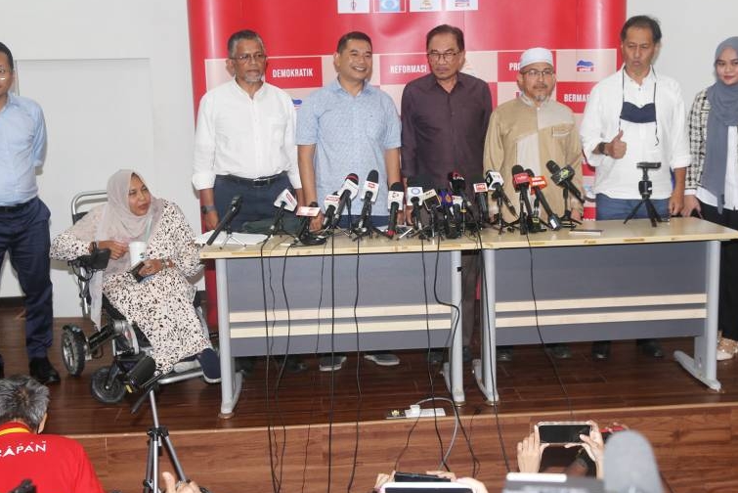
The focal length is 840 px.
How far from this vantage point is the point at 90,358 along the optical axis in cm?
499

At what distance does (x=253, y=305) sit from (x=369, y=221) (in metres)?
0.70

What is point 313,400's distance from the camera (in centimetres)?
426

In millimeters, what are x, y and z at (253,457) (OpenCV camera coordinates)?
(-526, 964, 3881)

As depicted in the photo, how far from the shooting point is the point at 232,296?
13.5 ft

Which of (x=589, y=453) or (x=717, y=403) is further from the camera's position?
(x=717, y=403)

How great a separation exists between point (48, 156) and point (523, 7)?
365 cm

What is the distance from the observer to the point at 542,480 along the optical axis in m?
1.33

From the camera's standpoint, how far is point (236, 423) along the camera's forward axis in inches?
157

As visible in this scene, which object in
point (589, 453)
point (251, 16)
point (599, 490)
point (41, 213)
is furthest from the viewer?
point (251, 16)

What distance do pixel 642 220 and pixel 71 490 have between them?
3.17 meters

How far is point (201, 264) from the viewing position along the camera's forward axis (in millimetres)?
5429

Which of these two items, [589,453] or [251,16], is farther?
[251,16]

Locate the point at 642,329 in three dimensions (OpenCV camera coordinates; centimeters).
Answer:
(140, 42, 425)

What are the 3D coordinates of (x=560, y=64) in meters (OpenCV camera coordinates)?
(1.30, -1.24, 5.62)

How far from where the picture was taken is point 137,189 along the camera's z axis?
14.5ft

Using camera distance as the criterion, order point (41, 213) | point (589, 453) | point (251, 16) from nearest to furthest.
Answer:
point (589, 453) → point (41, 213) → point (251, 16)

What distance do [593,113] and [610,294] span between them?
1014 mm

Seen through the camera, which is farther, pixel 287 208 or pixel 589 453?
pixel 287 208

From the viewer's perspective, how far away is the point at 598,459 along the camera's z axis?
267 centimetres

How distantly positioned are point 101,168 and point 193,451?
10.5 ft

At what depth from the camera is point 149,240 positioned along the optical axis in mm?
4492

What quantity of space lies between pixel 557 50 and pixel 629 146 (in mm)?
1415
